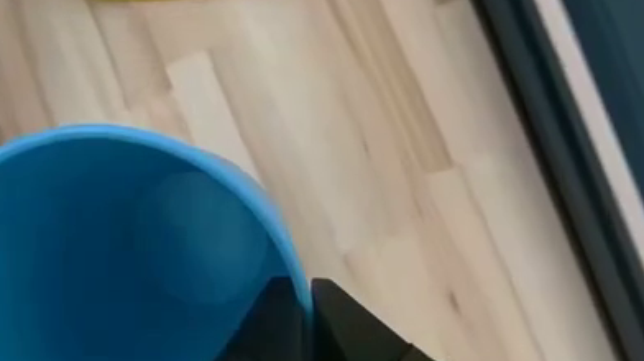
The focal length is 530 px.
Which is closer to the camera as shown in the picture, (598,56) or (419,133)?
(419,133)

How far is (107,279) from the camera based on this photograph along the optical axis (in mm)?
152

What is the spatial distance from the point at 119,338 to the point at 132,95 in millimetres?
159

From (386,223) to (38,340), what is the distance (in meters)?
0.188

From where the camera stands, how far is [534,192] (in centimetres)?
28.4

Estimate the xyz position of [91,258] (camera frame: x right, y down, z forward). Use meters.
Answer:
(-0.066, 0.022, 0.146)

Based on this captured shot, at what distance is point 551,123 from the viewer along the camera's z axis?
0.271 meters

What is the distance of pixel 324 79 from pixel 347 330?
210mm

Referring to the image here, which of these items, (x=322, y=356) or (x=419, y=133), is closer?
(x=322, y=356)

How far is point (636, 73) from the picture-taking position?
2.171 ft

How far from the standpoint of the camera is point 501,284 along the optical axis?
0.281 meters

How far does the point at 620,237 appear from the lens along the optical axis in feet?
0.888

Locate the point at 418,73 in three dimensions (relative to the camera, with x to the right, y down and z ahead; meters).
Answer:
(0.048, -0.054, 0.282)

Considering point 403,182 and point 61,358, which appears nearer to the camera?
point 61,358

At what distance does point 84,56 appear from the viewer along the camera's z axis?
0.269 meters

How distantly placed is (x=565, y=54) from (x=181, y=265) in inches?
8.36

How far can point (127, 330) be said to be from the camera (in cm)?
14.9

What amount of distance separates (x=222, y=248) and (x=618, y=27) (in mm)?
642

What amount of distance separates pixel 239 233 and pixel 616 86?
61.4 cm

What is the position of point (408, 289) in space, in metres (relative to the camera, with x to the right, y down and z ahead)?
(0.043, 0.056, 0.278)

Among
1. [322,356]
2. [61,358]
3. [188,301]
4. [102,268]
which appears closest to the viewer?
[322,356]

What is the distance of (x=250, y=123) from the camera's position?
0.274 m

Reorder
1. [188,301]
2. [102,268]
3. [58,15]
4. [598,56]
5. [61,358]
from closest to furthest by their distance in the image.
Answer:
[61,358] < [102,268] < [188,301] < [58,15] < [598,56]
